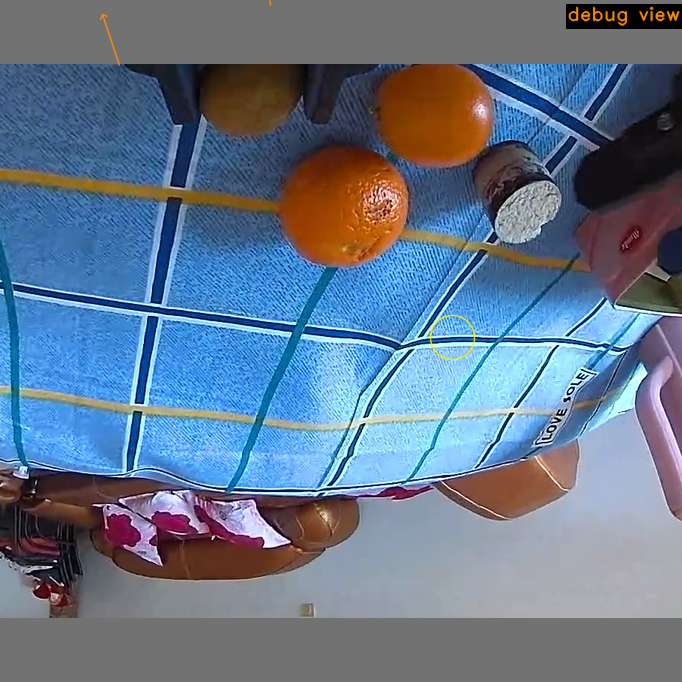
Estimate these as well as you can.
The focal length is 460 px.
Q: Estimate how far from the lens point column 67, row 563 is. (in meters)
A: 2.972m, roughly.
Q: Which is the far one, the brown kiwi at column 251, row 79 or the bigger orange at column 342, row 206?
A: The bigger orange, it's more distant.
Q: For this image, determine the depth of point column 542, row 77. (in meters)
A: Point column 542, row 77 sits about 0.143m away.
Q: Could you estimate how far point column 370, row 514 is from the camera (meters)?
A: Roughly 2.492m.
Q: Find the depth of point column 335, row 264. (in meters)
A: It's roughly 0.166m from the lens.
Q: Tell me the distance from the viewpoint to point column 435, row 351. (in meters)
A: Somewhere near 0.302m.
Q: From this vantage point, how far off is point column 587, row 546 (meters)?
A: It's about 1.854m away.
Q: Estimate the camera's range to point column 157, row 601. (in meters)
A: Estimated at 2.863m.
